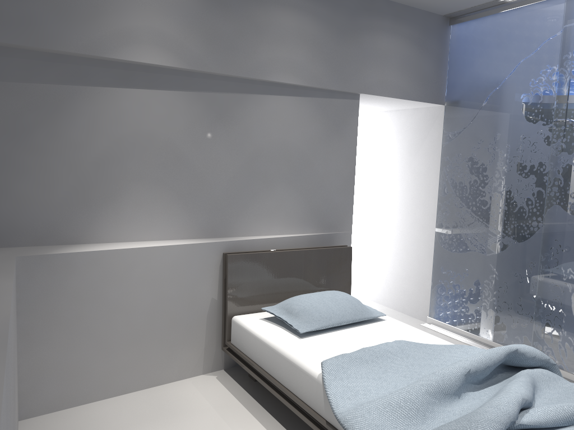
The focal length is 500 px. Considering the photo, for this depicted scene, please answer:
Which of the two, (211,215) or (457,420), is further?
(211,215)

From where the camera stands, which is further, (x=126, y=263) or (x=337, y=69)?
(x=337, y=69)

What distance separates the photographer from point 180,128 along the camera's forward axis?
322 cm

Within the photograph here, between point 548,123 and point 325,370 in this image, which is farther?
point 548,123

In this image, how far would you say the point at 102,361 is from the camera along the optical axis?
2.91 m

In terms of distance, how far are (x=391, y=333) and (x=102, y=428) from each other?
1.71 metres

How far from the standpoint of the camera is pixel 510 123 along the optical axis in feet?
12.6

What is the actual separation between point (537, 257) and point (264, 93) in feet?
7.63

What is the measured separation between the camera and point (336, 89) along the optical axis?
12.3ft

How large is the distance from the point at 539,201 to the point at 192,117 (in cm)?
256

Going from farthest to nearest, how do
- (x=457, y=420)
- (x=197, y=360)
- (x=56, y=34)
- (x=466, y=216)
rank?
(x=466, y=216)
(x=197, y=360)
(x=56, y=34)
(x=457, y=420)

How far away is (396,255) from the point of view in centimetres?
498

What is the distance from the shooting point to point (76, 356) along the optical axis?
9.24 ft

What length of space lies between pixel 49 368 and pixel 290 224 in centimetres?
184

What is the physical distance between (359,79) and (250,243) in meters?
1.55

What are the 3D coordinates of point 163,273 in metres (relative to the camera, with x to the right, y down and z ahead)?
(-0.77, 0.36, 3.08)

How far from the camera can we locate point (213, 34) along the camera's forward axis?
125 inches

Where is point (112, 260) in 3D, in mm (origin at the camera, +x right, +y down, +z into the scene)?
(-1009, 265, 2881)

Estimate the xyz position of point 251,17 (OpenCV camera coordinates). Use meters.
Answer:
(-0.23, -1.32, 3.32)

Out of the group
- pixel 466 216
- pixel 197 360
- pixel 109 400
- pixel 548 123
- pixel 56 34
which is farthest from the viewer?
pixel 466 216

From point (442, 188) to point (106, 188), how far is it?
9.35ft

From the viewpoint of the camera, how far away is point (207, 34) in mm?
3166

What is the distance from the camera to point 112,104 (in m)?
2.99
